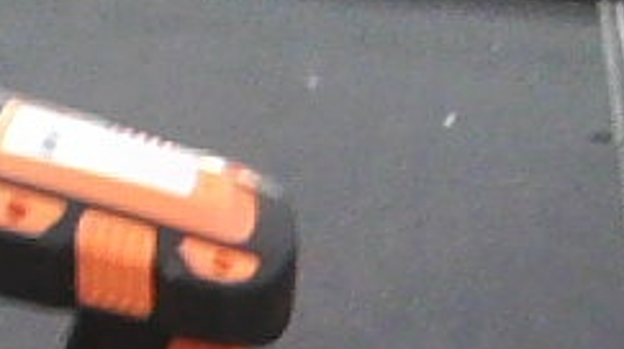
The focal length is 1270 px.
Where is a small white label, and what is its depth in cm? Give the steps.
Location: (70, 142)
Edge pixels: (6, 126), (198, 174)
Span in the image = √((198 − 6)² + (174 − 126)²) = 198 px
Physical span ≈ 5.7 cm
Distance from the camera = focal length × physical span ÷ span in the image = 1270 × 5.7 ÷ 198 = 36.6 cm
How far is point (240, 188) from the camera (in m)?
0.378
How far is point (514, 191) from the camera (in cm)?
68.6
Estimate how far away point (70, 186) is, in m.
0.354
